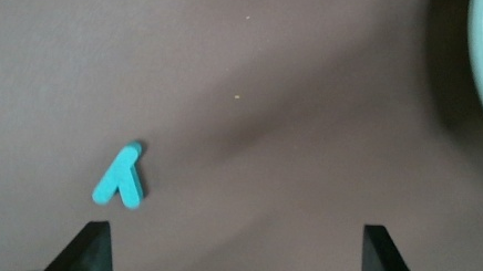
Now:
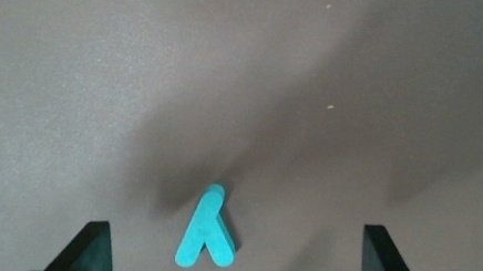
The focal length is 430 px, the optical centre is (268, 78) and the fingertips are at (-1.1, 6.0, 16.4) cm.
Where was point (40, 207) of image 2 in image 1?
out of view
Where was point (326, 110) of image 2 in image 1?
[233, 99]
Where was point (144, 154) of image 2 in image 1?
[81, 108]
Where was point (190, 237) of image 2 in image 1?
[106, 180]
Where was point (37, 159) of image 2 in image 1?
out of view
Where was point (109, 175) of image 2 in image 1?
[48, 121]
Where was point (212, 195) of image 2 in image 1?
[130, 149]
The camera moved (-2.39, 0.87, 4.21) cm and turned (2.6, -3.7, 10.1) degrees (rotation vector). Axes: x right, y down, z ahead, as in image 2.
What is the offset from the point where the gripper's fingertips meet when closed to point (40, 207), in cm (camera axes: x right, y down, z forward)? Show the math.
Same point in image 1: out of view, so can't triangulate
Estimated depth ≈ 17.6 cm
Right of the camera = (x − centre x) × depth ÷ focal length = (40 − 268) × 17.6 ÷ 430 = -9.3 cm
Down from the camera = (y − centre y) × depth ÷ focal length = (207 − 78) × 17.6 ÷ 430 = 5.3 cm
From the fingertips = (right, down, depth) − fingertips = (-9.3, 5.3, 17.6) − (-1.1, 6.0, 16.4) = (-8.2, -0.7, 1.2) cm
Is that point where the fingertips would close? no
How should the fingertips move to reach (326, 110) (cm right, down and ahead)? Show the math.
Same point in image 1: (233, 99)
Lens distortion: small
Corrected for the turn = (233, 99) rotated by (-2.6, 3.7, -10.1) degrees = (267, 122)
Disparity in x = 267 − 326 = -59 px
Pixels from centre = 267 − 268 = -1 px
Depth = (focal length × move right − pixels from centre × move ahead) ÷ disparity = (430 × (-2.39) − (-1) × 4.21) ÷ (-59) = (-1027.7 − (-4.21)) ÷ (-59) = -1023.49 ÷ (-59) = 17.3 cm
Right of the camera = (x − centre x) × depth ÷ focal length = (326 − 268) × 17.3 ÷ 430 = 2.3 cm
Down from the camera = (y − centre y) × depth ÷ focal length = (110 − 78) × 17.3 ÷ 430 = 1.3 cm
From the fingertips = (right, down, depth) − fingertips = (2.3, 1.3, 17.3) − (-1.1, 6.0, 16.4) = (3.4, -4.7, 0.9) cm
Is that point where the fingertips would close? no
